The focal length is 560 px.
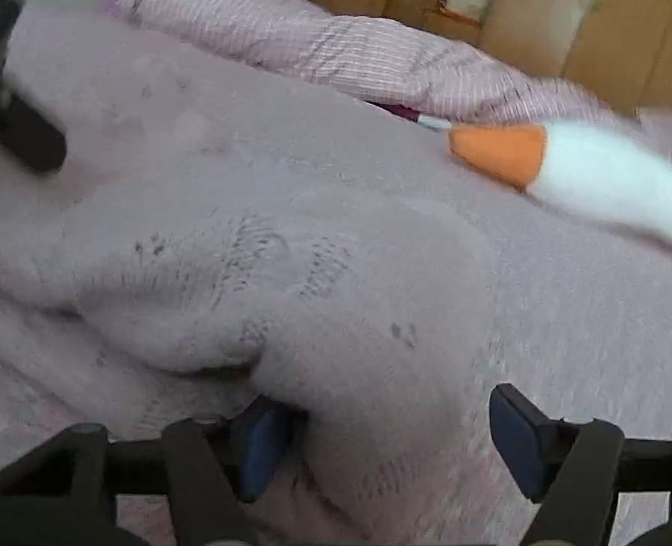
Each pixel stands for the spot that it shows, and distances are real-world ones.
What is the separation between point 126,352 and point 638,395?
0.888ft

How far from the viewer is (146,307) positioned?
146mm

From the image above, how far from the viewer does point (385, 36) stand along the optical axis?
34.81 inches

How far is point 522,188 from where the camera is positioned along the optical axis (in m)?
0.653

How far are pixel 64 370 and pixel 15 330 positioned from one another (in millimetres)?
25

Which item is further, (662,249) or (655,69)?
(655,69)

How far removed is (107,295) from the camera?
147 mm

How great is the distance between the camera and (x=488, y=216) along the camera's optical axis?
0.516 meters

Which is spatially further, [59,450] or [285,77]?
[285,77]

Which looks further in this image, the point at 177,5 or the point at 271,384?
the point at 177,5

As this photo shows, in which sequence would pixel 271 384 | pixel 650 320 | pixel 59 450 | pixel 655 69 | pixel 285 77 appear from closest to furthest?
pixel 59 450
pixel 271 384
pixel 650 320
pixel 285 77
pixel 655 69

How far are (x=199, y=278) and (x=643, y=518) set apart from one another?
0.589 ft

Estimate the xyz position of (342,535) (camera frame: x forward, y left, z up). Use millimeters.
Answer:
(134, 0, -69)

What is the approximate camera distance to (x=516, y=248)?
45.7cm

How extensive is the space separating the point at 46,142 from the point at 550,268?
394 millimetres

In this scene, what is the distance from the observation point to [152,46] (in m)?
0.738

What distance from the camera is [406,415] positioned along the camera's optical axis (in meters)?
0.126

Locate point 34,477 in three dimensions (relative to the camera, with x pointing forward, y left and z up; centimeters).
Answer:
(7.3, 4.8, -3.2)

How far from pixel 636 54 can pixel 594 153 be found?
84.67 inches

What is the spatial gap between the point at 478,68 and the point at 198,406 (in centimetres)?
91.8

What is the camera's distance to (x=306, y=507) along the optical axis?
5.28 inches

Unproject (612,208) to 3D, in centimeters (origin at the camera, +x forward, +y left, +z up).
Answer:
(64.7, -35.5, 8.3)

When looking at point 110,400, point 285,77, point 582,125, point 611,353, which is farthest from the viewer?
point 285,77
